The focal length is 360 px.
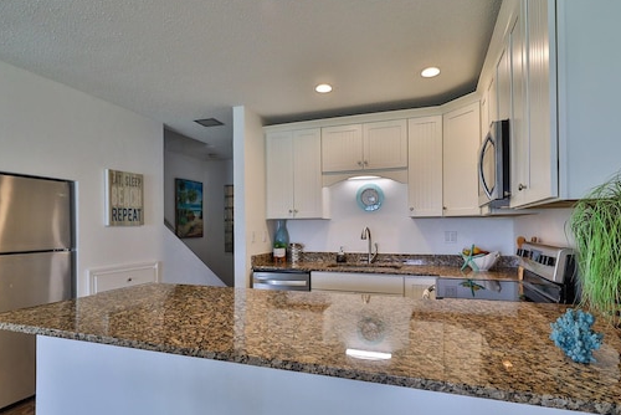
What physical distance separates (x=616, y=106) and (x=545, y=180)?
28 cm

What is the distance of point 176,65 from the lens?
2.71 m

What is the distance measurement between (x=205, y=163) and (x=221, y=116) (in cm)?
248

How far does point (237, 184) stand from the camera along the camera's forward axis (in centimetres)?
361

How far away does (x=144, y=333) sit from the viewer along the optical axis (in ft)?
3.77

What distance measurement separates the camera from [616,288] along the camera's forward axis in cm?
79

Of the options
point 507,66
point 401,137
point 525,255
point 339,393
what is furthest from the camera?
point 401,137

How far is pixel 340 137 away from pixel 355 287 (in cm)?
153

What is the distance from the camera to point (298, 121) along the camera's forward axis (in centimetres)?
409

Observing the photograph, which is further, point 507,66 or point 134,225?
point 134,225

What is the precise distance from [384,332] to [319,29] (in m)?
1.84

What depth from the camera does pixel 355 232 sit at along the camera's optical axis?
398cm

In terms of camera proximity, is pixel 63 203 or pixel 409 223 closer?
pixel 63 203

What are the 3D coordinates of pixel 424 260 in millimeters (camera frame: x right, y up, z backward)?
(1187, -558, -3695)

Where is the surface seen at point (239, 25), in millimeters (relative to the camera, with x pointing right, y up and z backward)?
(-423, 1074, -2191)

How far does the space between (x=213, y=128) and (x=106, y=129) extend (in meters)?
1.20

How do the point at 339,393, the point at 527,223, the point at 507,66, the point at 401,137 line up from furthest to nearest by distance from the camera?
the point at 401,137
the point at 527,223
the point at 507,66
the point at 339,393

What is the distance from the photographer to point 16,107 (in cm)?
274

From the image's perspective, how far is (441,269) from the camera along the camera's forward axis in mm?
3362

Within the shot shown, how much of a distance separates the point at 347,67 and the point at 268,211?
177 centimetres

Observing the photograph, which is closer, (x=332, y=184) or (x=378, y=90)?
(x=378, y=90)

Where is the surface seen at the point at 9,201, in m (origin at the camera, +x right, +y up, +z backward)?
(-2.19, 0.03, -2.61)

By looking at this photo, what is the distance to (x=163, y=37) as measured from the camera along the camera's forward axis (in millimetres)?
2329
